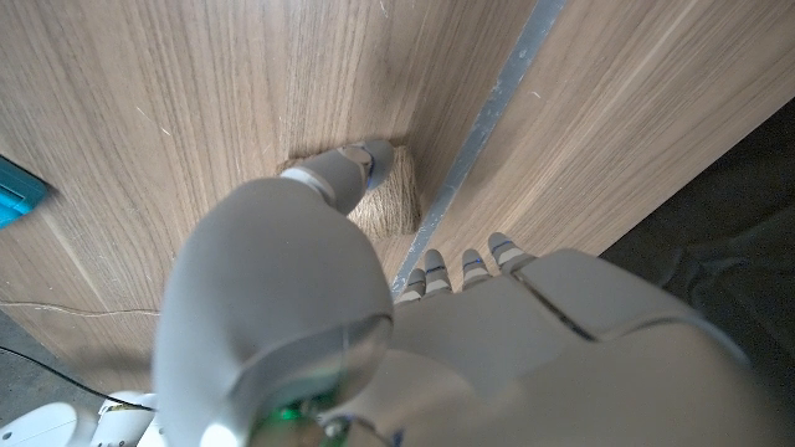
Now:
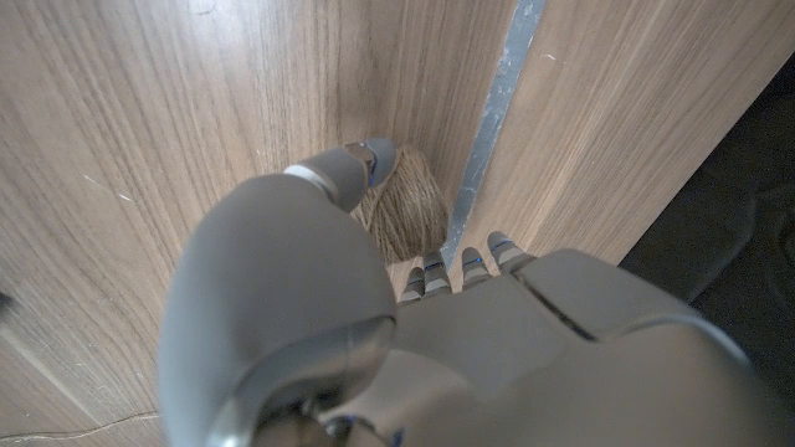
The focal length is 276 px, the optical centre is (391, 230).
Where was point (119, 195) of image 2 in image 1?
[162, 129]
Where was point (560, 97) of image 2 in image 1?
[540, 128]
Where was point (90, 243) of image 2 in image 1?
[130, 162]
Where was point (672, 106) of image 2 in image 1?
[635, 156]
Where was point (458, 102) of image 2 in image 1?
[453, 114]
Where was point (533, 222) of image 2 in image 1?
[502, 226]
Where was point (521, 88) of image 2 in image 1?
[507, 114]
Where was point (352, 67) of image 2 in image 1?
[369, 68]
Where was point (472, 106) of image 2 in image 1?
[464, 120]
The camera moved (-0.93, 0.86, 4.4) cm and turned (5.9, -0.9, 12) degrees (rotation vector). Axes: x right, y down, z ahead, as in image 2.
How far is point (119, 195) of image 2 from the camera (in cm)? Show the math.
Same point in image 1: (162, 129)
Lens distortion: small
Corrected for the turn = (162, 129) rotated by (-5.9, 0.9, -12) degrees = (162, 208)
Parallax in x = 162 - 119 = 43 px
Pixels from centre = 162 - 391 = -229 px
Depth = (focal length · move right - pixels from centre · move ahead) / parallax = (276 · (-0.93) - (-229) · 4.4) / 43 = (-256.68 - (-1007.6)) / 43 = 750.92 / 43 = 17.5 cm
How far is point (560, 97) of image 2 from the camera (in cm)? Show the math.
Same point in image 1: (540, 128)
Lens distortion: small, but non-square pixels can throw off triangulation
Depth by eye ≈ 20.9 cm
